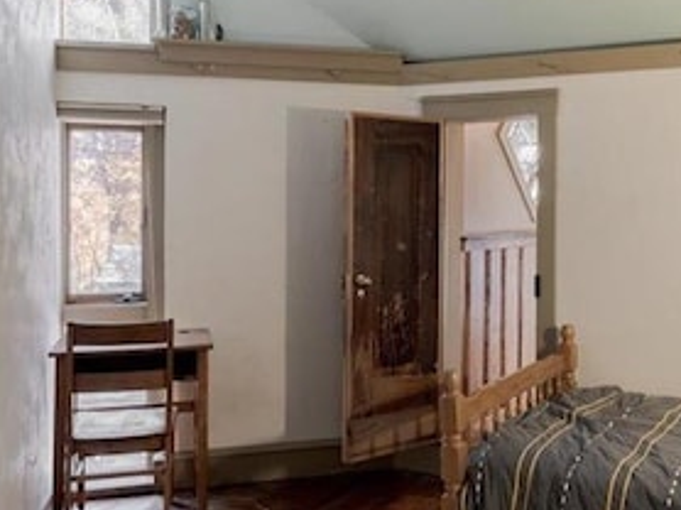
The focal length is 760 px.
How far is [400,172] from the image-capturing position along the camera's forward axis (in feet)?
13.4

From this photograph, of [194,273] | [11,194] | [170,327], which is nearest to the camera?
[11,194]

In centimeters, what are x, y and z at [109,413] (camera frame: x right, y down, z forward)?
(-117, 81, 430)

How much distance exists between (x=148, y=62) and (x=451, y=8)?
162 centimetres

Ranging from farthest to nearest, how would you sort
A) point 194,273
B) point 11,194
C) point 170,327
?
point 194,273 → point 170,327 → point 11,194

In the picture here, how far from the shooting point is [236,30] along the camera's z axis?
14.3 feet

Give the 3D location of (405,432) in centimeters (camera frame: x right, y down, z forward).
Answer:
(37, 95, 416)

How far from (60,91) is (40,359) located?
134cm

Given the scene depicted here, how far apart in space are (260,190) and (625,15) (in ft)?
6.92

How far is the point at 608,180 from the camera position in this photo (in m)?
3.52

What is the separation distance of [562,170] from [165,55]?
84.4 inches

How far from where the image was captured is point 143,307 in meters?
4.41

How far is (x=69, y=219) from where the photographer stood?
4.34 metres

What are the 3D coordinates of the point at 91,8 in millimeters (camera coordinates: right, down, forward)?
(-1340, -1371, 4377)

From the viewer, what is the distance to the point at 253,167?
13.8 ft

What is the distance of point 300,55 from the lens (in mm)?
4149

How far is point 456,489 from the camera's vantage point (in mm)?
2672

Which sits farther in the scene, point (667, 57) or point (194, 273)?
point (194, 273)

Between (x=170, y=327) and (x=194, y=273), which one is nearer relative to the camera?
(x=170, y=327)

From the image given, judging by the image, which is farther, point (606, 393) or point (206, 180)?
point (206, 180)

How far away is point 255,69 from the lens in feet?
13.6

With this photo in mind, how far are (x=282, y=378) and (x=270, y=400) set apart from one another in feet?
0.43

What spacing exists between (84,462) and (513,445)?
243 cm
